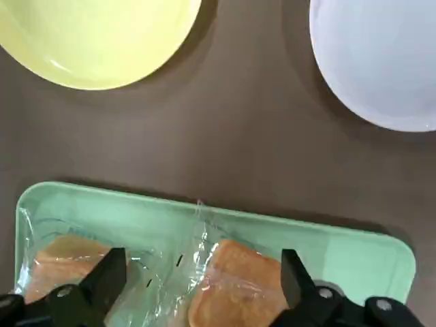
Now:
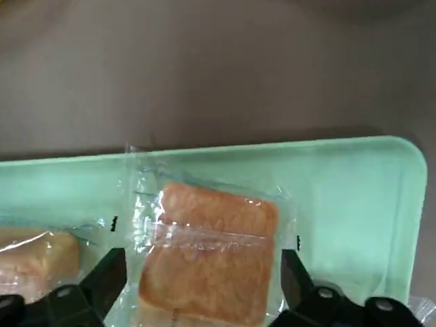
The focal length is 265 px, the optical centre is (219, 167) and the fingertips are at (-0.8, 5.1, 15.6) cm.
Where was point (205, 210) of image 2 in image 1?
[251, 267]
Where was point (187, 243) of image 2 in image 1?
[234, 289]
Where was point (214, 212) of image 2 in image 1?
[257, 269]
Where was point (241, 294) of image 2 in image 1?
out of view
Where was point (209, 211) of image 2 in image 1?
[253, 268]
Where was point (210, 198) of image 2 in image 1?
[256, 258]
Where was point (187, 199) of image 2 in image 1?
[239, 255]
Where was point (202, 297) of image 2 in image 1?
out of view
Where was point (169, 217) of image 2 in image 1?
[224, 266]
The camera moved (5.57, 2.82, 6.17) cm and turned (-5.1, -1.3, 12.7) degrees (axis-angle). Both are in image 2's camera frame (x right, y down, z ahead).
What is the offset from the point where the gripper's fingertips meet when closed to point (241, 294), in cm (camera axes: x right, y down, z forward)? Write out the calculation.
Same point in image 1: out of view, so can't triangulate
Estimated depth ≈ 15.0 cm
Right of the camera = (x - centre x) * depth / focal length = (241 - 219) * 15.0 / 265 = 1.2 cm
Down from the camera = (y - centre y) * depth / focal length = (294 - 167) * 15.0 / 265 = 7.2 cm
From the fingertips = (right, down, depth) - fingertips = (1.2, 7.2, 15.0) - (-0.8, 5.1, 15.6) = (2.0, 2.1, -0.6) cm
Would the fingertips close on that exact spot? no
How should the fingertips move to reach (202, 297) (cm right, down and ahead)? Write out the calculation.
Same point in image 1: out of view, so can't triangulate
Estimated depth ≈ 14.9 cm
Right of the camera = (x - centre x) * depth / focal length = (202 - 219) * 14.9 / 265 = -1.0 cm
Down from the camera = (y - centre y) * depth / focal length = (297 - 167) * 14.9 / 265 = 7.3 cm
From the fingertips = (right, down, depth) - fingertips = (-1.0, 7.3, 14.9) - (-0.8, 5.1, 15.6) = (-0.2, 2.2, -0.7) cm
Would the fingertips close on that exact spot? no
